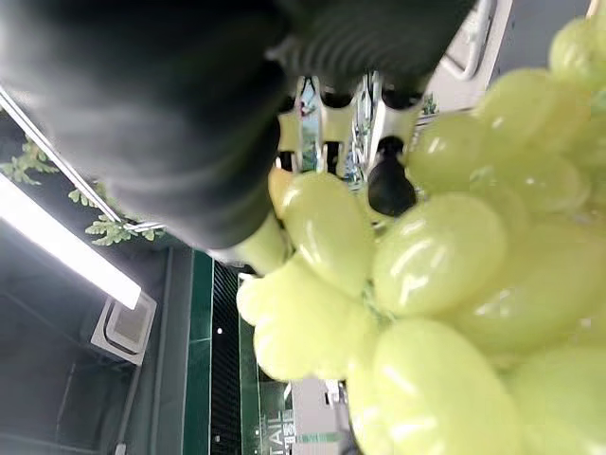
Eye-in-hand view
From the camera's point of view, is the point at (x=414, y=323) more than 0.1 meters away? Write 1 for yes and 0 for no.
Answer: 0
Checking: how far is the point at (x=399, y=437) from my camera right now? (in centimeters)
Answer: around 7.0 centimeters
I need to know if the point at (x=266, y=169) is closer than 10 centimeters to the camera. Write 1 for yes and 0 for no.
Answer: 1
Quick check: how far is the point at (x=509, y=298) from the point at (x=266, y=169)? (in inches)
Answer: around 2.5 inches
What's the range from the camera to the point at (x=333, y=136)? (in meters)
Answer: around 0.138 meters
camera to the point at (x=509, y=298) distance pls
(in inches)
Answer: around 2.7 inches
